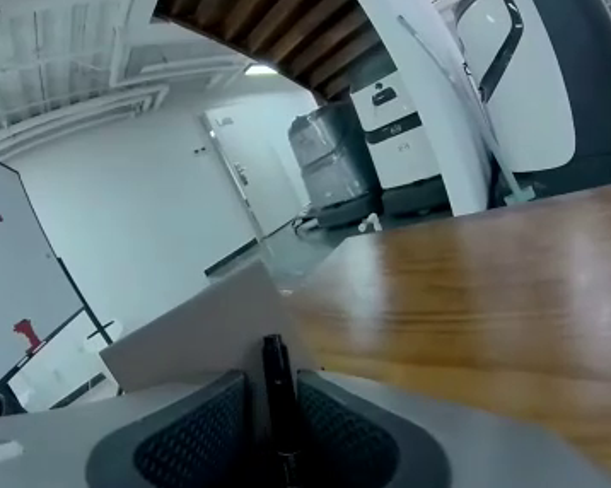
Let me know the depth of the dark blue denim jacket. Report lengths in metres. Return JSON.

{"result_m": null}

